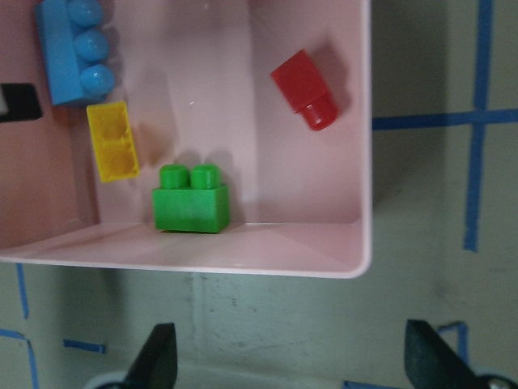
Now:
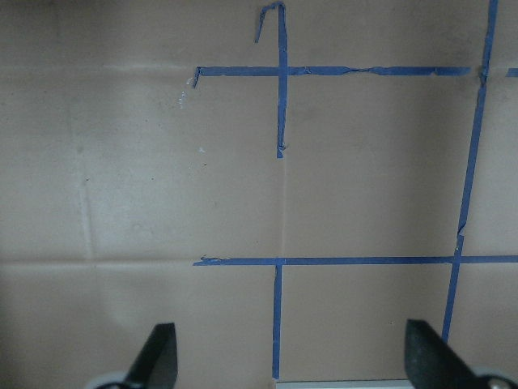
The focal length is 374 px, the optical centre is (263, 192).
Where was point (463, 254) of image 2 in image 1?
out of view
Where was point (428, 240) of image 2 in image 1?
out of view
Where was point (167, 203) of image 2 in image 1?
out of view
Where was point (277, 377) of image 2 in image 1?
out of view
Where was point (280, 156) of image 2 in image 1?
out of view
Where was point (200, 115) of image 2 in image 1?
out of view
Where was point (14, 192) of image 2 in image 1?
out of view
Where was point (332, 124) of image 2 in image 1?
out of view
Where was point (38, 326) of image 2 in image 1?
out of view
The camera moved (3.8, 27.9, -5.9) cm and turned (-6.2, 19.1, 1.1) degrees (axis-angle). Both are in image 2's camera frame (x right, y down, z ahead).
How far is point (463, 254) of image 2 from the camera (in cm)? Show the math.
Match in image 1: out of view, so can't triangulate
Depth ≈ 50.3 cm
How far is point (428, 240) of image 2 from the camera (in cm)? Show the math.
Match in image 1: out of view, so can't triangulate
Depth ≈ 49.6 cm
